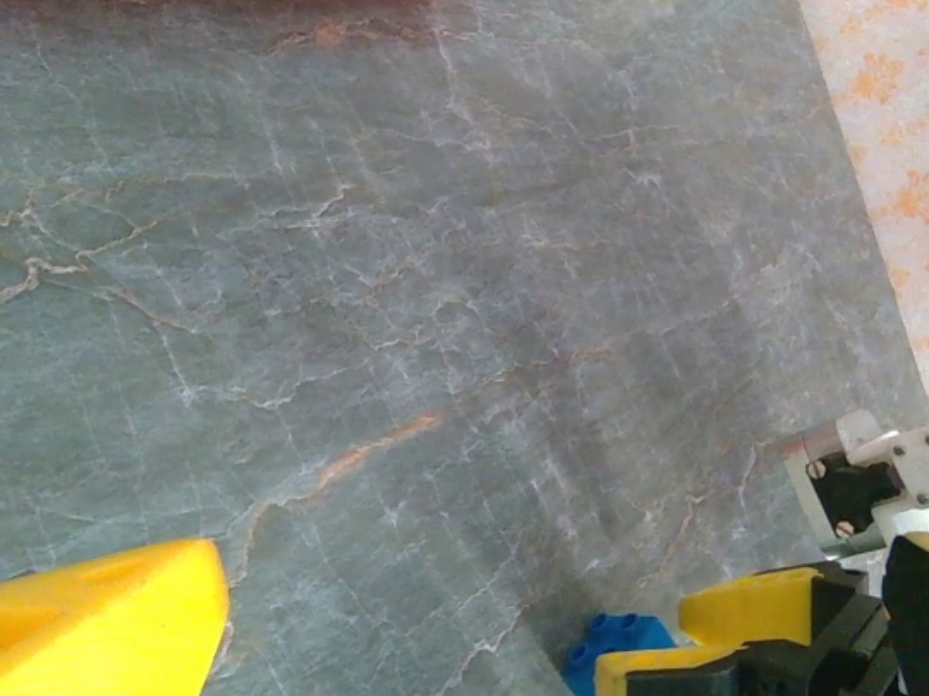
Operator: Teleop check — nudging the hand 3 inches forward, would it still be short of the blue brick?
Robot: yes
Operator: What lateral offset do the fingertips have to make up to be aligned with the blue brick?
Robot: 1.0 inches to the right
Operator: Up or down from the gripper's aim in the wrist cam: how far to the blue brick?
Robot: 6.0 inches down
